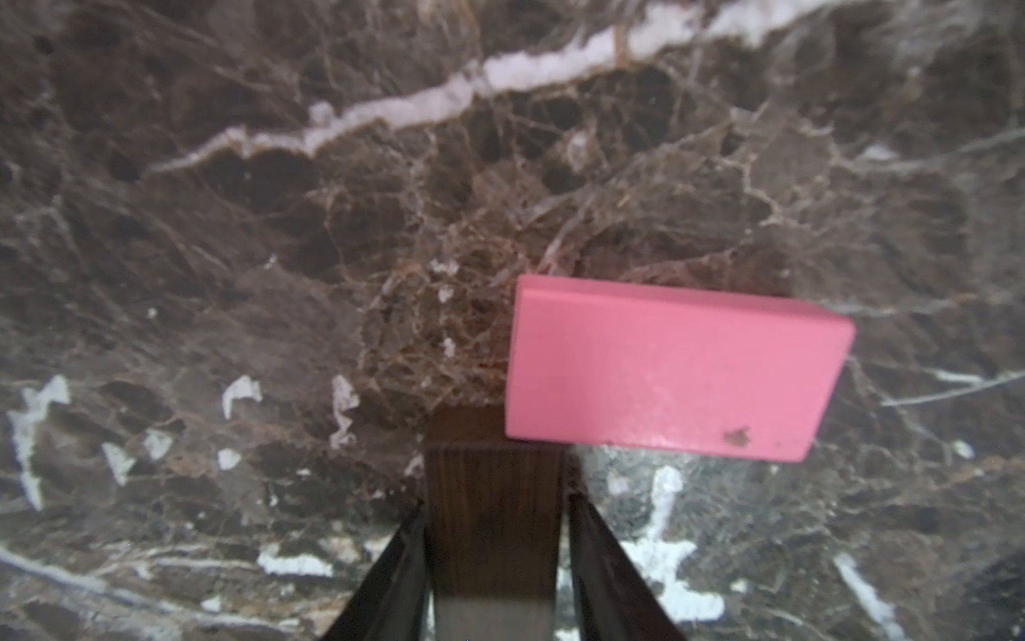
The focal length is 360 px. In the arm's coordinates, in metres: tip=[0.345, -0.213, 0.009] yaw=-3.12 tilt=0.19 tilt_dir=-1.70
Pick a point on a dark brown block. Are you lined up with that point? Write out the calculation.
Dark brown block: pixel (493, 477)
Spot straight below the gripper: (502, 522)
Gap right in the picture ≈ -0.002 m
Gap up in the picture ≈ 0.025 m
Picture right, in the arm's axes = (cos(yaw), sin(yaw)) = (cos(-3.12), sin(-3.12)) = (-1.000, -0.022)
Picture up, in the arm's axes = (-sin(yaw), cos(yaw)) = (0.022, -1.000)
Move = gap right · picture right + gap up · picture up = -0.002 · (-1.000, -0.022) + 0.025 · (0.022, -1.000) = (0.003, -0.025) m
Goal = tip + move = (0.345, -0.213) + (0.003, -0.025) = (0.348, -0.238) m
Length of the move = √(0.003² + (-0.025)²) = 0.025 m
Lined up (within 0.02 m)? 0.025 ≥ 0.02, so no
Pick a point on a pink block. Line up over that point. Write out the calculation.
Pink block: pixel (642, 366)
Spot straight below the gripper: (502, 522)
Gap right in the picture ≈ 0.025 m
Gap up in the picture ≈ 0.048 m
Picture right, in the arm's axes = (cos(yaw), sin(yaw)) = (cos(-3.12), sin(-3.12)) = (-1.000, -0.022)
Picture up, in the arm's axes = (-sin(yaw), cos(yaw)) = (0.022, -1.000)
Move = gap right · picture right + gap up · picture up = 0.025 · (-1.000, -0.022) + 0.048 · (0.022, -1.000) = (-0.024, -0.049) m
Goal = tip + move = (0.345, -0.213) + (-0.024, -0.049) = (0.321, -0.262) m
Length of the move = √((-0.024)² + (-0.049)²) = 0.055 m
Lined up before moving (within 0.02 m)? 0.055 ≥ 0.02, so no
